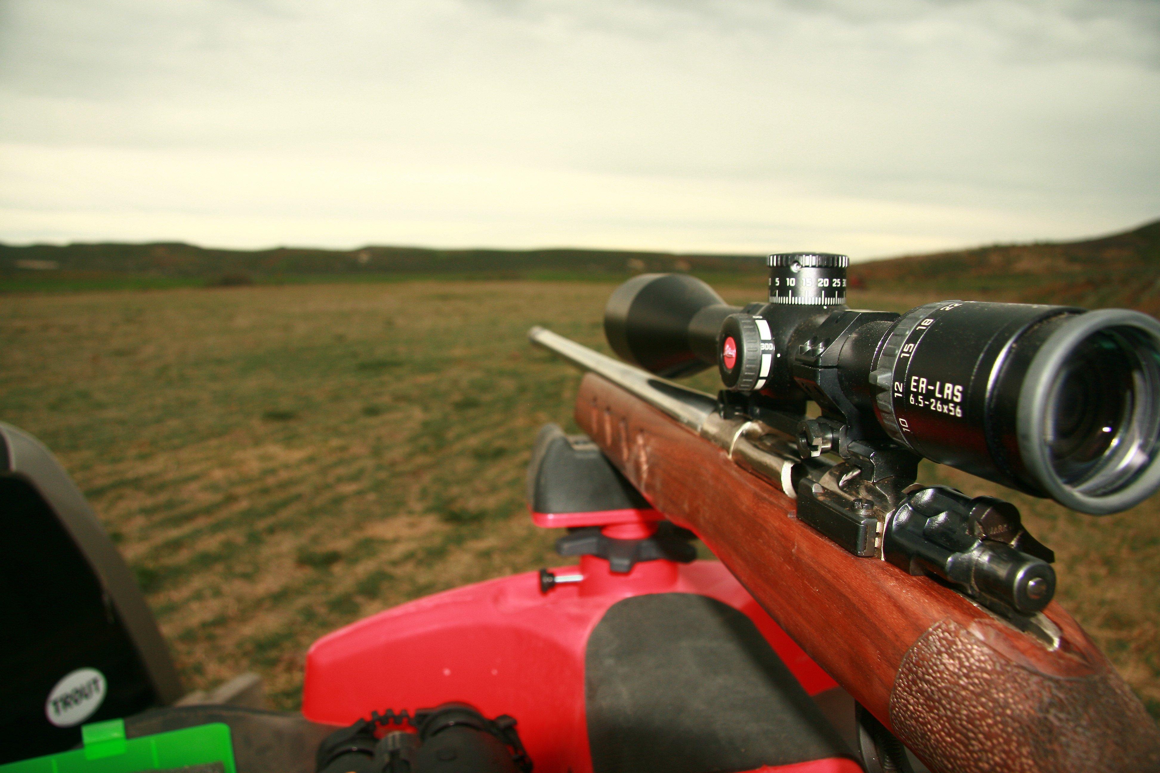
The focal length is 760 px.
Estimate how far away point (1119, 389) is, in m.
0.246
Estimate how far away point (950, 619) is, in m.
0.263
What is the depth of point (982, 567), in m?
0.258
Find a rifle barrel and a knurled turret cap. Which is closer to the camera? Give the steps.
Rifle barrel: at (693, 413), depth: about 46.8 cm
Knurled turret cap: at (808, 260), depth: about 35.3 cm
Depths: 35.3 < 46.8
Answer: knurled turret cap
